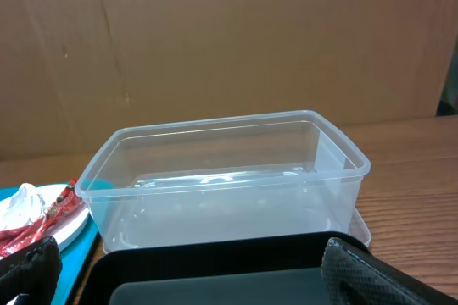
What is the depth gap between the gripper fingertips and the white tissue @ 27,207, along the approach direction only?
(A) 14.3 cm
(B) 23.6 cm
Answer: B
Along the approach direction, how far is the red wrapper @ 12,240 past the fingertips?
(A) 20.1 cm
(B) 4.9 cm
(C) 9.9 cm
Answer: A
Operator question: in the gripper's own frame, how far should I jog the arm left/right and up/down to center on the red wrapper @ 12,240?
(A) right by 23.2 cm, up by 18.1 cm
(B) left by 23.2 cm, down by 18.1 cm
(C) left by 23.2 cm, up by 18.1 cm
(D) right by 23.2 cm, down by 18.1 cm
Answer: B
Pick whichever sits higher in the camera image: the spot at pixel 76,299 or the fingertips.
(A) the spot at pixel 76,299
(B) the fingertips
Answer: B
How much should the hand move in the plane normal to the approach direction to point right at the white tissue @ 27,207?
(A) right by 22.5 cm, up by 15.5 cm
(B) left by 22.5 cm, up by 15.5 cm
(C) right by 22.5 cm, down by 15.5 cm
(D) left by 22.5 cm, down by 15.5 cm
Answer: D
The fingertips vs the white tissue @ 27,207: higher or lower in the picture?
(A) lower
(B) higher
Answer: A
